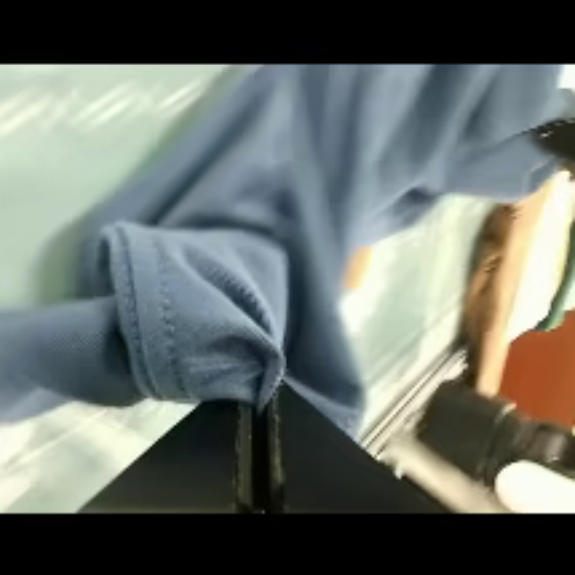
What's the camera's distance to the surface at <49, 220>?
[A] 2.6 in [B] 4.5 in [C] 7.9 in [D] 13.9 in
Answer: C
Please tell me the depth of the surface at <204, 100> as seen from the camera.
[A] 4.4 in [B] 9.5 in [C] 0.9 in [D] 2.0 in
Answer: B
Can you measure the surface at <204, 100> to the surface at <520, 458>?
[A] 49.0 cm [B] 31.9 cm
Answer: A
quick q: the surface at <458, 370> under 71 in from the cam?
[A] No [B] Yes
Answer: B
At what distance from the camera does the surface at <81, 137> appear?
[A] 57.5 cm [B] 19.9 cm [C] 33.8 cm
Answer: B
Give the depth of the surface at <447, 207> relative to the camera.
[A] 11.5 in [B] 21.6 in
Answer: B
